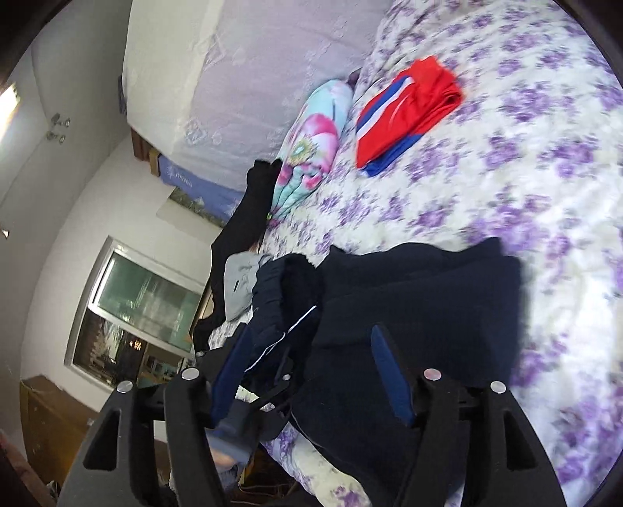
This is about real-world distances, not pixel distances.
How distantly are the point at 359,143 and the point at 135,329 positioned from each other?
205.7 centimetres

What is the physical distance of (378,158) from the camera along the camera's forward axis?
363 millimetres

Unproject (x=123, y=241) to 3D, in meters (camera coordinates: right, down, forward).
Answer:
(-1.547, -0.194, 1.500)

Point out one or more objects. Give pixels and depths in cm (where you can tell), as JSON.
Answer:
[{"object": "black garment", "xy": [249, 210], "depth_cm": 84.1}, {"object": "turquoise flowered garment", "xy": [311, 152], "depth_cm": 53.4}, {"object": "dark navy pants", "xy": [409, 296]}, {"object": "purple-flowered bedspread", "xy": [506, 167], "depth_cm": 14.3}, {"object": "covered headboard", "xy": [241, 70], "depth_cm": 65.0}, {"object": "window", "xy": [136, 304]}]

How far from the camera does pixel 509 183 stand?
137 mm

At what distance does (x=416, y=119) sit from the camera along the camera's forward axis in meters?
0.276

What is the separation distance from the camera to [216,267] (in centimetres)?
100.7

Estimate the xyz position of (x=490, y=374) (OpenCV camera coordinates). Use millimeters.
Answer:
(99, 61, 96)

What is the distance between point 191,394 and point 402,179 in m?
0.323

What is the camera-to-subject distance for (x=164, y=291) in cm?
172.8

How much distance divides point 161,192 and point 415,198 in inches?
82.33

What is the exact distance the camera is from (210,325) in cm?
104.3

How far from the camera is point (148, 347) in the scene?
5.386 ft

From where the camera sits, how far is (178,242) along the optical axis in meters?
1.749

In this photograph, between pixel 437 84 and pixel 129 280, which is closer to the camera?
pixel 437 84

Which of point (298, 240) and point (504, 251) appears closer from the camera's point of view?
point (504, 251)

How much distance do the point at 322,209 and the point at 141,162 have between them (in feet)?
6.847

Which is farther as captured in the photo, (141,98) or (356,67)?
(141,98)
